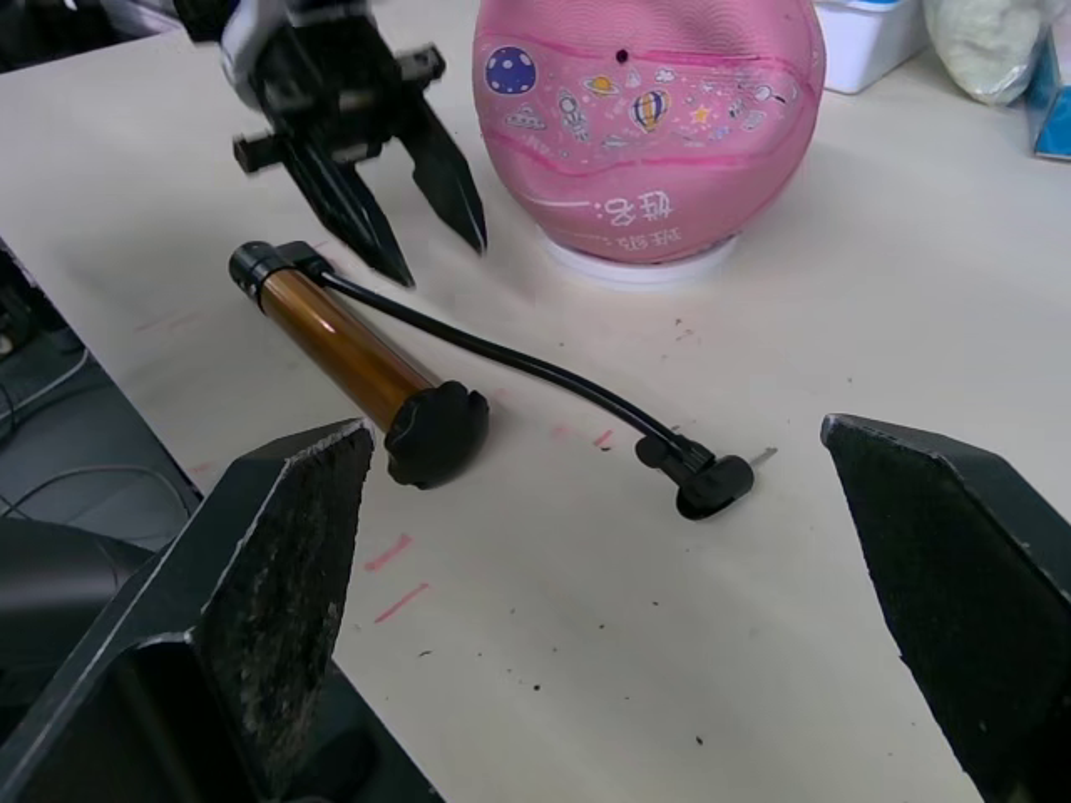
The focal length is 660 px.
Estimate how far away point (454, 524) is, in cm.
25.6
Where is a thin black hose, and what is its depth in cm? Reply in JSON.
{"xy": [541, 368], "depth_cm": 30.7}
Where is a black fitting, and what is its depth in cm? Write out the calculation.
Pixel: (712, 484)
Edges: (677, 438), (727, 505)
Apparent size = sqrt((727 - 677)**2 + (505 - 438)**2) = 84 px
Actual size ~ 3.2 cm
Distance from the camera = focal length * actual size / apparent size = 660 * 3.2 / 84 = 25.1 cm
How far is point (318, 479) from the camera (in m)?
0.082
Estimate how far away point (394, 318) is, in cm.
34.5
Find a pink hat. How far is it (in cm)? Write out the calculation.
Pixel: (645, 124)
Edges: (484, 132), (812, 132)
Apparent size = 812 - 484 = 328 px
Actual size ~ 15.2 cm
Distance from the camera = focal length * actual size / apparent size = 660 * 15.2 / 328 = 30.6 cm
